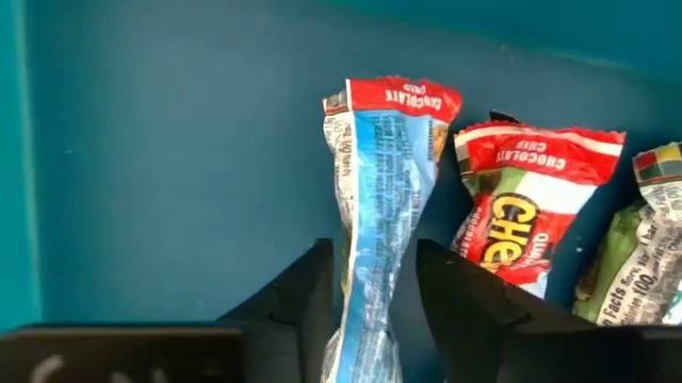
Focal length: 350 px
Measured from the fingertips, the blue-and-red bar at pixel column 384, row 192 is 0.028m away.
